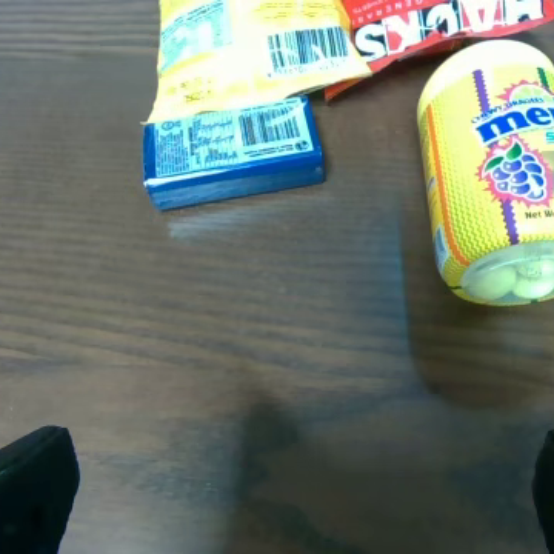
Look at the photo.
> Could you tell me the width of the blue Oreo pack? (in mm) No need to be exact.
About 39mm
> longest dimension the blue Oreo pack
(in mm) No need to be exact.
About 76mm
> What's the depth of the blue Oreo pack in this frame? (in mm) No need to be exact.
About 214mm
